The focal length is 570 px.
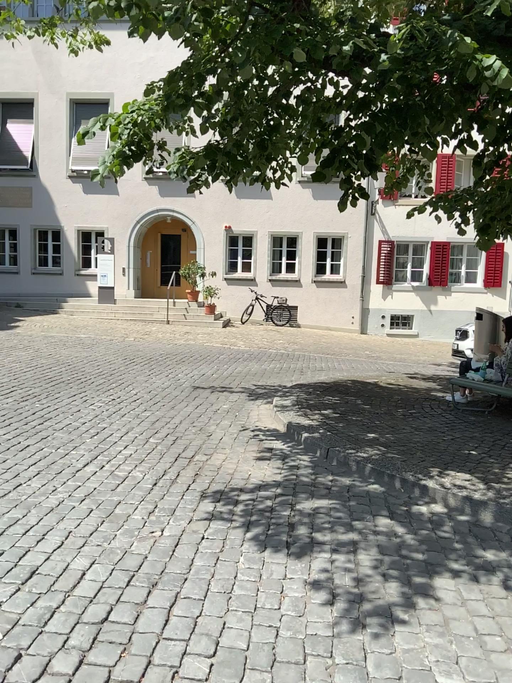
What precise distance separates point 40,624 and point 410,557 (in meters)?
1.88

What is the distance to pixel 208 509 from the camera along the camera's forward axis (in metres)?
3.63

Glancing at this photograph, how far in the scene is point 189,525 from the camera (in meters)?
3.39

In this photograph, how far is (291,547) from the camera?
3164mm

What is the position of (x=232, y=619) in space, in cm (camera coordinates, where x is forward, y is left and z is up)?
(248, 11, -122)

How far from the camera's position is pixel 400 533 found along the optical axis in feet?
11.1

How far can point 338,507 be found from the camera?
3.74 metres

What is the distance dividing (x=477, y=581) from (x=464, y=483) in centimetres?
131

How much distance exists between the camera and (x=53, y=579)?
2.72m

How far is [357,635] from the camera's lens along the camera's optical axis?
2414 millimetres

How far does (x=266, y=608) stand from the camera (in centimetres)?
257

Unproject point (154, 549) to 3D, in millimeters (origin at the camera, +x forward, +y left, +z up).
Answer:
(3082, 555, -1138)

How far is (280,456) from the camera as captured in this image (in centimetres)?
469

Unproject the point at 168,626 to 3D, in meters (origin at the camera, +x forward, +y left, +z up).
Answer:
(2.40, 0.38, -1.21)
